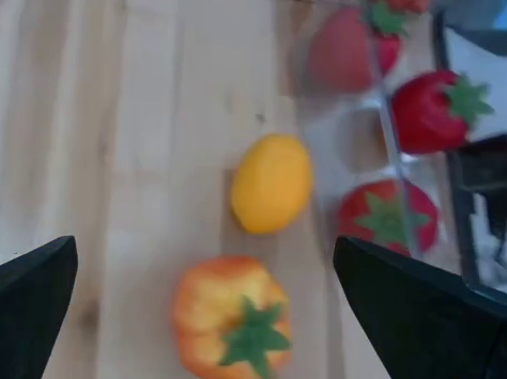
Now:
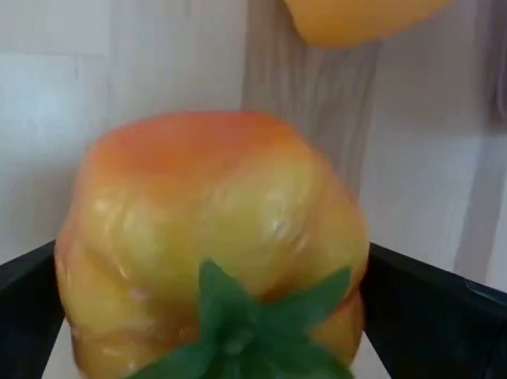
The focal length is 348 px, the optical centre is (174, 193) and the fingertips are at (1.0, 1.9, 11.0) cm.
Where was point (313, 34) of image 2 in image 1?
[250, 228]
